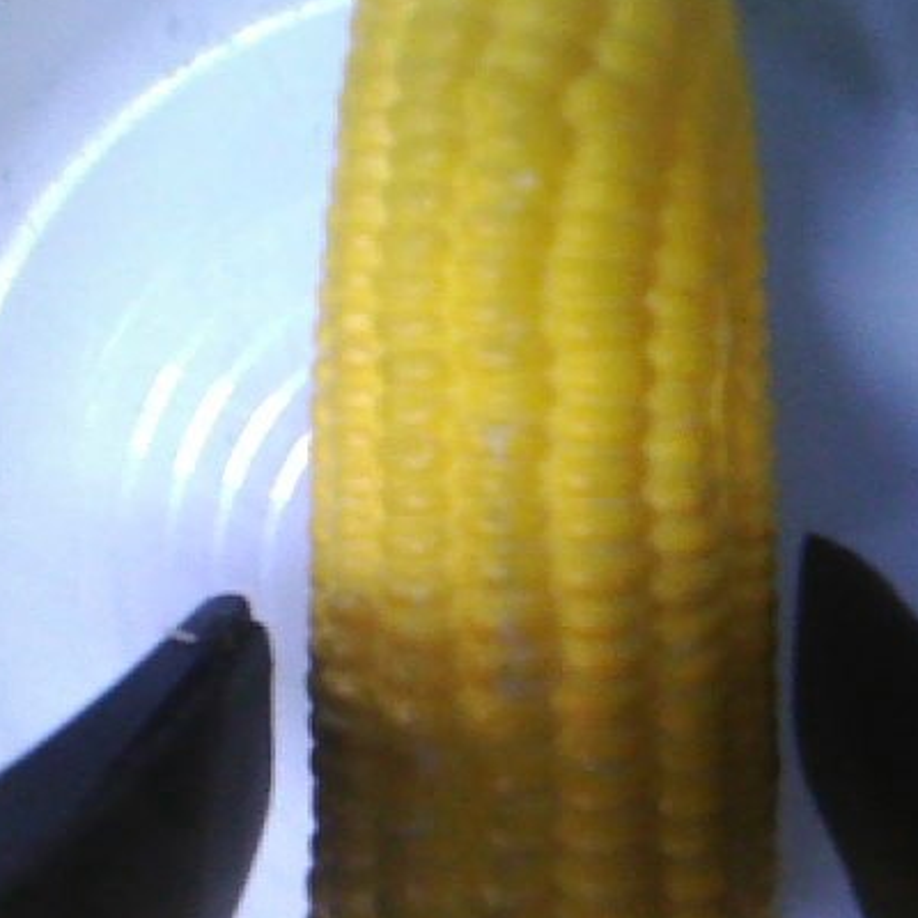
To get to the plate at (53, 271), must the corn move right or left in the picture? -> left
quick depth q: does the plate at (53, 271) need to go farther from the cam or closer to the cam to get to the corn? -> closer
To bring the corn over to the plate at (53, 271), does the robot need to move it down or up in the image? -> up
